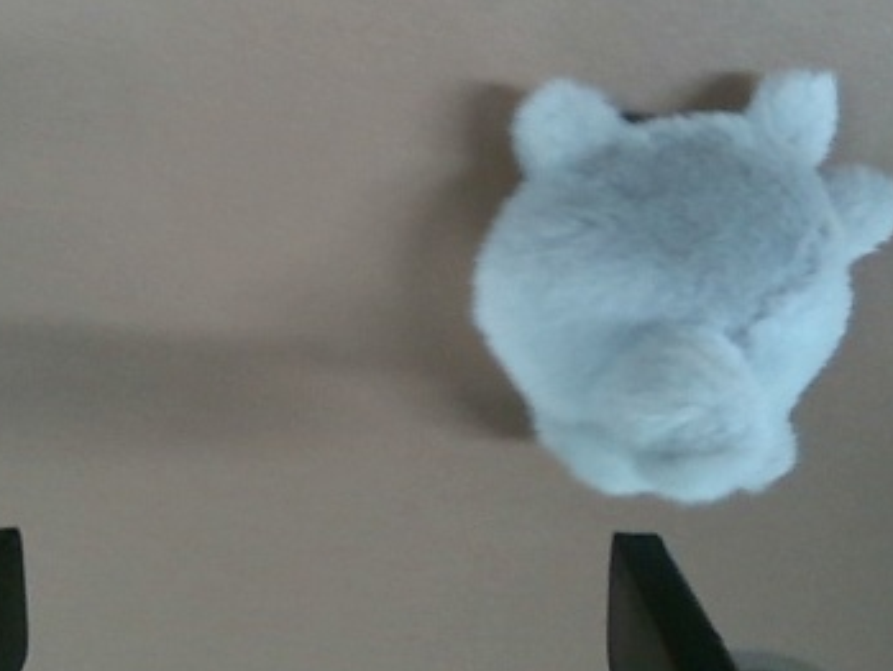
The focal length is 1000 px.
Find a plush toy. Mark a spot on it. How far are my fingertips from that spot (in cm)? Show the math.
Where the fingertips would meet: at (316, 588), depth ≈ 16.4 cm
Plush toy: at (679, 306), depth ≈ 19.4 cm
Ahead = object depth - fingertip depth = 19.4 - 16.4 = 3.0 cm
Right of the fingertips ≈ 6.9 cm
Down from the fingertips ≈ -4.4 cm
Total distance = sqrt(ahead^2 + right^2 + down^2) = sqrt(3.0^2 + 6.9^2 + (-4.4)^2) = 8.7 cm
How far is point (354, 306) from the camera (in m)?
0.267
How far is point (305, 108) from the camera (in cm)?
25.6
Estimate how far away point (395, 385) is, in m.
0.272
